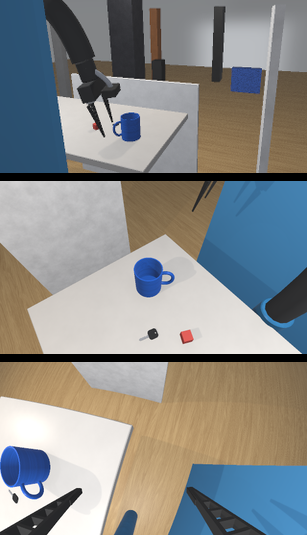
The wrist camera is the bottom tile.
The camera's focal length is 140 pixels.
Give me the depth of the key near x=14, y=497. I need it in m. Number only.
0.256
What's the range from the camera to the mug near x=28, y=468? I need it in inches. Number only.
7.8
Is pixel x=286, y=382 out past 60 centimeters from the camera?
Yes
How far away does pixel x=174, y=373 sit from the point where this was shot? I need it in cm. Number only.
99.6
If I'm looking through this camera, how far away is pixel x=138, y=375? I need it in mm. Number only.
691
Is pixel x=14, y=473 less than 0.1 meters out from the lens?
No
